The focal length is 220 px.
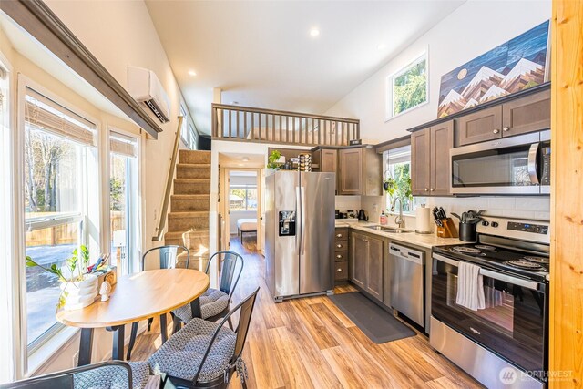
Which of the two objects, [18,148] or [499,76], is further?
[499,76]

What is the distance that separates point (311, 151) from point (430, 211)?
239 cm

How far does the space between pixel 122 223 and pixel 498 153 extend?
12.3ft

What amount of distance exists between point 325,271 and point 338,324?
35.0 inches

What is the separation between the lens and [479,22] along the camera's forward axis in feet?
8.18

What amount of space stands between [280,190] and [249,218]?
6.36 meters

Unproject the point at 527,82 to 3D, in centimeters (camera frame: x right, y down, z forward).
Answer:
(213, -101, 201)

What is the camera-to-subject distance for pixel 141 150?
264 cm

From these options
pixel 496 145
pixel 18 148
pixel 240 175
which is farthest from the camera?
pixel 240 175

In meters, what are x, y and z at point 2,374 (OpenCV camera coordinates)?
(-1.46, 0.91, 1.12)

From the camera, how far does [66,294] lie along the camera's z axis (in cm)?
134

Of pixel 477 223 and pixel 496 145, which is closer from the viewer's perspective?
pixel 496 145

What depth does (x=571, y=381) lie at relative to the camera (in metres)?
0.92

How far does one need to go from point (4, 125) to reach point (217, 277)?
3.35 m

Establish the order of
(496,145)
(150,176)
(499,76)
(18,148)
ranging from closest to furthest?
(18,148), (496,145), (499,76), (150,176)

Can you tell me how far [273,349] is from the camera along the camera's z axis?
2178 millimetres

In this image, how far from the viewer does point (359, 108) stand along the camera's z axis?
15.6 feet

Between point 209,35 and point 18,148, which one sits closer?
point 18,148

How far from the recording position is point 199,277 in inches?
73.6

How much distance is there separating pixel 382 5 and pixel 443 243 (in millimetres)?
2823

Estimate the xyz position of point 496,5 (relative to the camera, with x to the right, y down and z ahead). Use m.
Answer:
(2.15, -1.99, 2.34)

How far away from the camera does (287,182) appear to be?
324cm

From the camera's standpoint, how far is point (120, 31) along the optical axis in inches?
82.3
